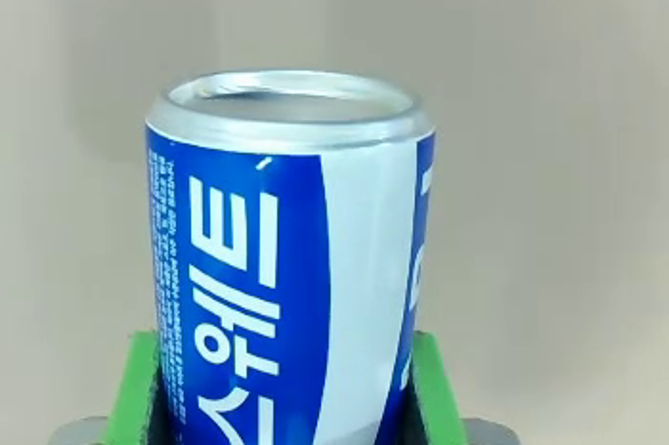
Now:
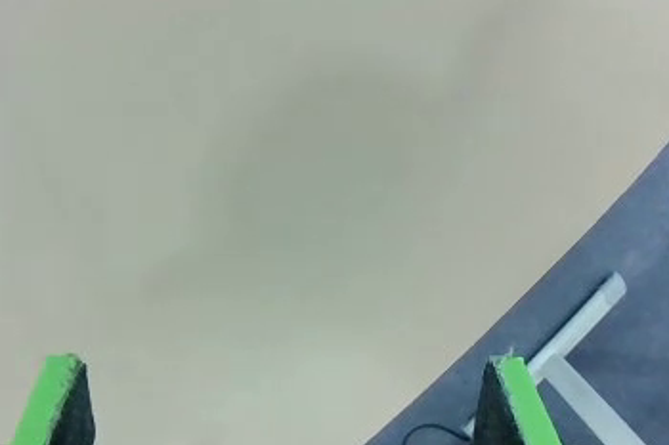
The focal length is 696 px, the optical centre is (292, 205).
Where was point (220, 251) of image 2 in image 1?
out of view
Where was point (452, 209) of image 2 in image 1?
out of view
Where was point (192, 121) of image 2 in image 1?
out of view
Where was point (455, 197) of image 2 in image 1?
out of view
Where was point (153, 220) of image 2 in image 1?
out of view
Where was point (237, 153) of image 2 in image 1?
out of view
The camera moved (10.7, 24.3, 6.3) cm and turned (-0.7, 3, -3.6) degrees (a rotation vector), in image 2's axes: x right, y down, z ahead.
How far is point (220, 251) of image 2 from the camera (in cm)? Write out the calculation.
Same point in image 1: out of view, so can't triangulate
Depth ~ 32.3 cm
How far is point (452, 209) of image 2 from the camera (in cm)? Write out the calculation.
Same point in image 1: out of view, so can't triangulate
Depth ~ 33.9 cm
